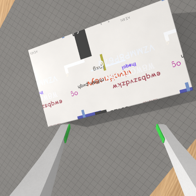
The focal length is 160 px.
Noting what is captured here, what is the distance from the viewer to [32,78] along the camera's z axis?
29.0 centimetres

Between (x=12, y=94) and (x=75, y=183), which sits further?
(x=12, y=94)

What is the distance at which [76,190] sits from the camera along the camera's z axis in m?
0.277

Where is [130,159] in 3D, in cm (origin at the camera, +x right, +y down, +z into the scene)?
(5.3, 10.1, 25.2)

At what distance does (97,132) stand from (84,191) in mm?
107

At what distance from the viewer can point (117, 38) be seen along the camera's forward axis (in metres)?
0.209

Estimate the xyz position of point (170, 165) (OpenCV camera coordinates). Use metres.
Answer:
(0.114, 0.106, 0.237)

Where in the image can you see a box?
(111,65)

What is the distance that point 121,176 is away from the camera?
0.842ft

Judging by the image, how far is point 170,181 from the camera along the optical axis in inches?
9.39

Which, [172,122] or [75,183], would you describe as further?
[75,183]

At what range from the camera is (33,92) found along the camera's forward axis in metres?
0.290

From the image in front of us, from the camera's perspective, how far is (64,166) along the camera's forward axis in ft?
0.921

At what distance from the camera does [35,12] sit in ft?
0.932

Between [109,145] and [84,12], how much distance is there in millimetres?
226

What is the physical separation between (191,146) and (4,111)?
0.333m

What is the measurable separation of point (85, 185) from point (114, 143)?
0.093 meters
